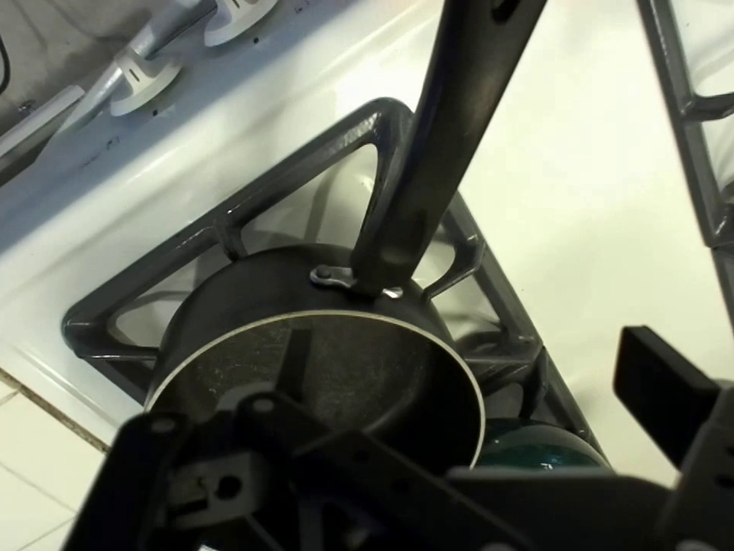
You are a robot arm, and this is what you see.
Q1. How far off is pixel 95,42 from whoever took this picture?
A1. 110.5 centimeters.

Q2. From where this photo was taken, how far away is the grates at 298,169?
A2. 32.9 centimeters.

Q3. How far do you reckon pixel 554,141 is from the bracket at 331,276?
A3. 18.2 centimeters.

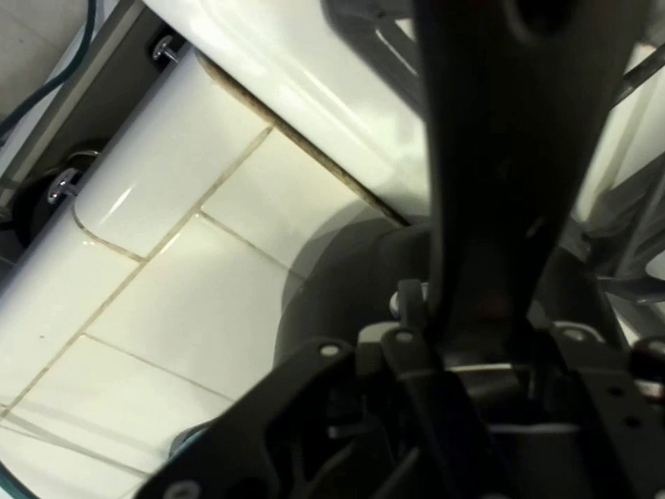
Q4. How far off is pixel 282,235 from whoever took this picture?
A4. 26.7 centimeters.

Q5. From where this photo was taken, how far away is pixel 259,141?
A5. 23.2 centimeters.

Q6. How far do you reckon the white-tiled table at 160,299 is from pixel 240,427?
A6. 20.7 centimeters.

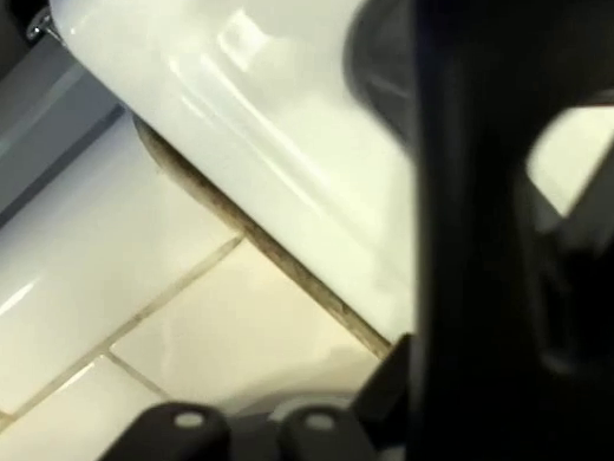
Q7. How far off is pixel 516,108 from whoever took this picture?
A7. 7.0 centimeters.

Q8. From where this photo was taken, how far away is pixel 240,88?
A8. 21.6 centimeters.

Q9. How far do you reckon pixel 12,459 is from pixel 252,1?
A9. 17.1 centimeters.

